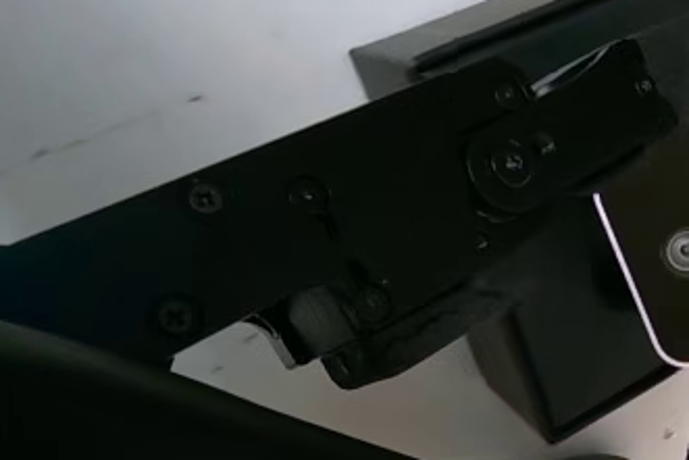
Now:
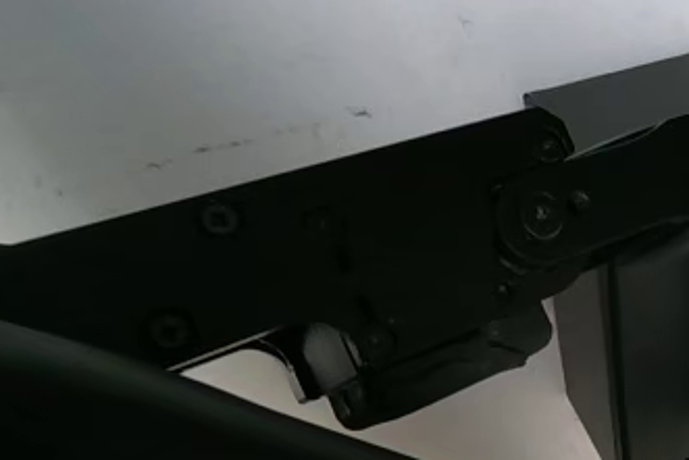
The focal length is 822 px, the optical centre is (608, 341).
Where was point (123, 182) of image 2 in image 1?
out of view
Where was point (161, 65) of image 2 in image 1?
out of view
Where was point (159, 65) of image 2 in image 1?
out of view
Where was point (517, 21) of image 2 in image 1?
out of view
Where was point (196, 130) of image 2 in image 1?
[32, 133]
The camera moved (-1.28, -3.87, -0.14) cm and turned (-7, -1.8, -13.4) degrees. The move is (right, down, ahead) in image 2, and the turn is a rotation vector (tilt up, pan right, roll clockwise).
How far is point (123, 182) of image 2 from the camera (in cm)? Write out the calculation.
In image 1: out of view, so can't triangulate
Depth ≈ 13.8 cm
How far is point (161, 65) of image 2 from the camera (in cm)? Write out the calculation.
In image 1: out of view, so can't triangulate
Depth ≈ 13.1 cm
